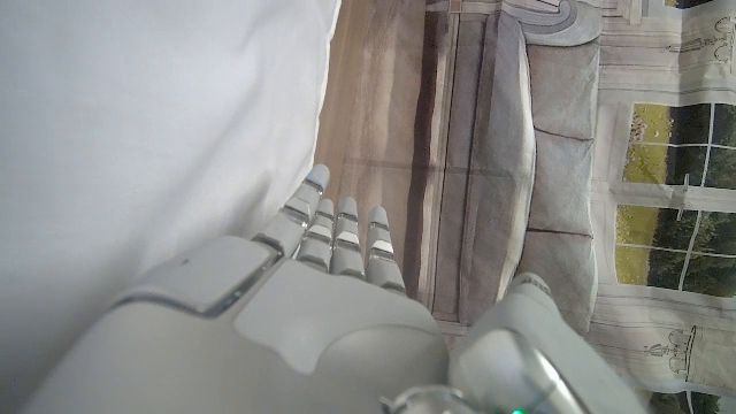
camera depth of point 536,159 ... 50.4 cm
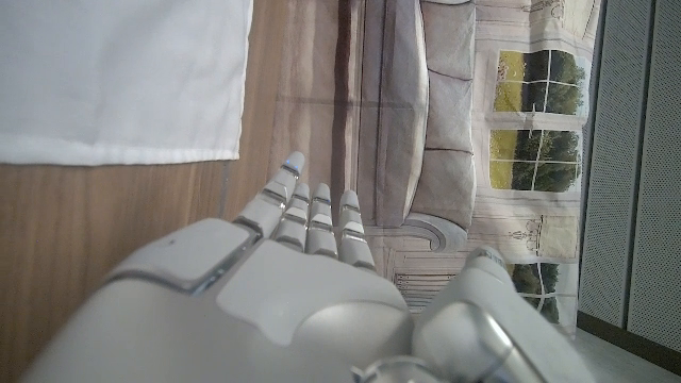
camera depth of the table at 127,245 ... 17.1 cm
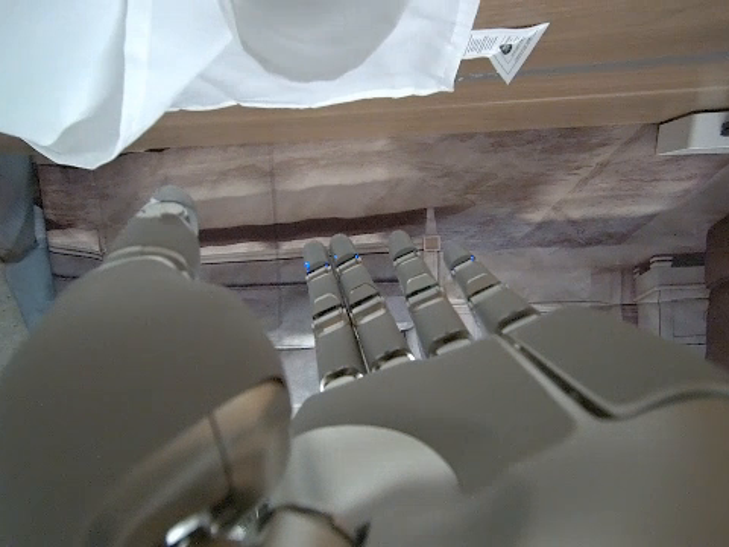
camera depth of the small white care tag at 509,47 ... 29.0 cm
